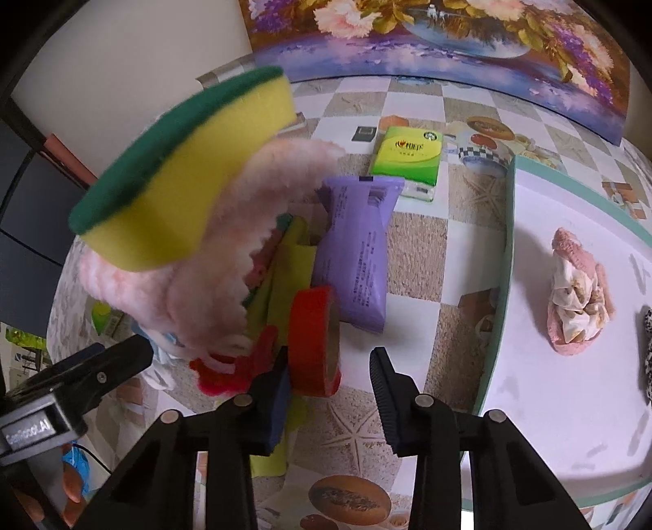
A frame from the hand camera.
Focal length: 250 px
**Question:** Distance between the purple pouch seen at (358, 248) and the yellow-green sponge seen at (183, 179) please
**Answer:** I'd say 103 millimeters.

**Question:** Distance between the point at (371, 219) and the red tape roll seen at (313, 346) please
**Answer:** I'd say 81 millimeters.

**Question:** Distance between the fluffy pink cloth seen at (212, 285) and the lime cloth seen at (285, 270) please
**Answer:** I'd say 56 millimeters.

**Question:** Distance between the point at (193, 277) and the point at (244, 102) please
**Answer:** I'd say 68 millimeters.

